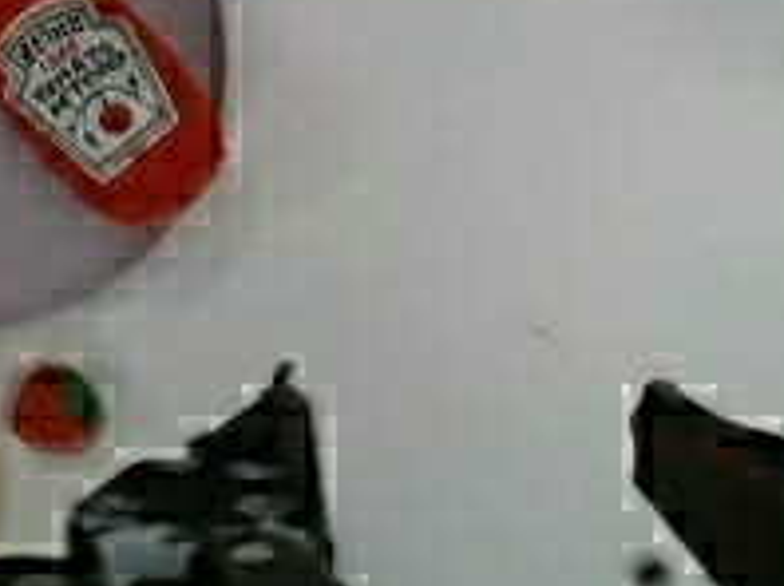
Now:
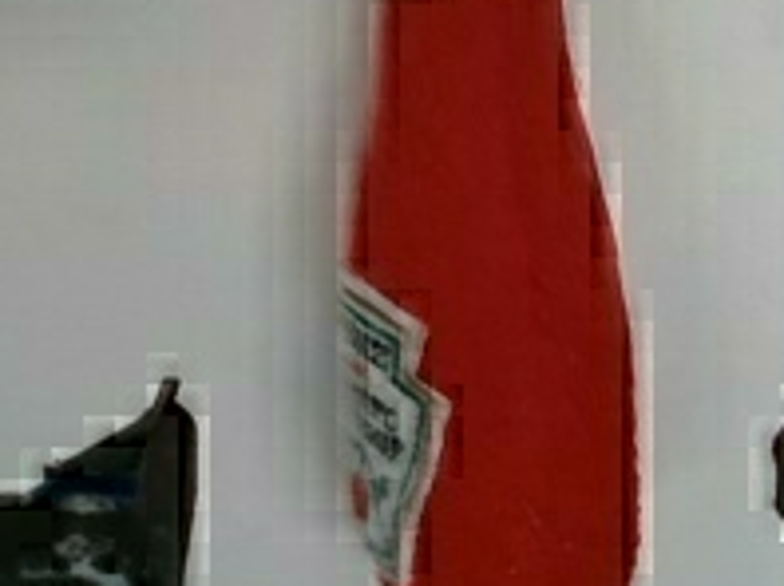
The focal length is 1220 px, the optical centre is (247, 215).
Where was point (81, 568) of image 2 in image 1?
on the gripper
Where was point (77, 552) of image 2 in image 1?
on the gripper
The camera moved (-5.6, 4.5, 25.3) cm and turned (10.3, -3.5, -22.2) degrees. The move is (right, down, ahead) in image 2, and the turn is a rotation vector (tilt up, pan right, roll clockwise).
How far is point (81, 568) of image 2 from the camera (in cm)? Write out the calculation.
Same point in image 1: it moves with the camera, so can't triangulate
Depth by eye ≈ 10.6 cm
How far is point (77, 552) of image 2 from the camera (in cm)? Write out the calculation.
Same point in image 1: it moves with the camera, so can't triangulate
Depth by eye ≈ 10.9 cm
